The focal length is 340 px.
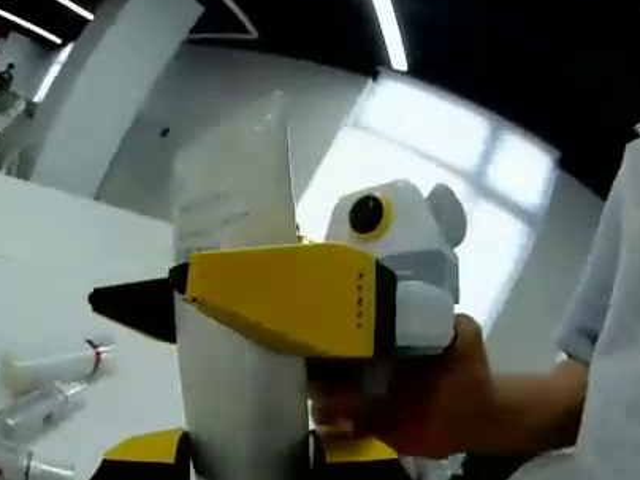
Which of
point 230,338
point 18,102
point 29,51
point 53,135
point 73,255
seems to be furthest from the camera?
point 29,51

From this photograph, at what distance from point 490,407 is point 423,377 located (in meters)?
0.055

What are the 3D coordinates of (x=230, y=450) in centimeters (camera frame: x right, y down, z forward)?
(-2.3, 5.8, 7.8)

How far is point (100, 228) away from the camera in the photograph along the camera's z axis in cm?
84.4

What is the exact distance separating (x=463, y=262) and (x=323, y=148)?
1.439 meters

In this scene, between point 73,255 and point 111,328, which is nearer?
point 111,328

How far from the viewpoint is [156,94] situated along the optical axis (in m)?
3.400

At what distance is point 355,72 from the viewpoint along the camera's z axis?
2887 millimetres

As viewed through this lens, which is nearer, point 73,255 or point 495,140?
point 73,255

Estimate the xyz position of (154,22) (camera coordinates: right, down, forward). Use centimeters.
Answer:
(-134.6, -204.1, 232.1)

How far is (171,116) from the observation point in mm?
3241

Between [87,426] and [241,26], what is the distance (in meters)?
3.969

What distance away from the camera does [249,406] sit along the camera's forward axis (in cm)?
7.9

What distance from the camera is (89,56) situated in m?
2.002

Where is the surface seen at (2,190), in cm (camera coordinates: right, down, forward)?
(-85.5, -17.4, 61.4)

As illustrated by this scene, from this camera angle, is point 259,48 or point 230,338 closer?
point 230,338

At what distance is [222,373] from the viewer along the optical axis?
80 mm

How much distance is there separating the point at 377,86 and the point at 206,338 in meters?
3.126

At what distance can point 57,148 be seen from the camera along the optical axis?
2.082m

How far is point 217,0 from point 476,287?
11.718 ft

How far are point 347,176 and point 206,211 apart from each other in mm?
2653

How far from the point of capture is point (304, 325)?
71mm

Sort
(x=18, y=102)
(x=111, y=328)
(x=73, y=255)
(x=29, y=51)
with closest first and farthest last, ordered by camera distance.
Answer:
(x=111, y=328)
(x=73, y=255)
(x=18, y=102)
(x=29, y=51)
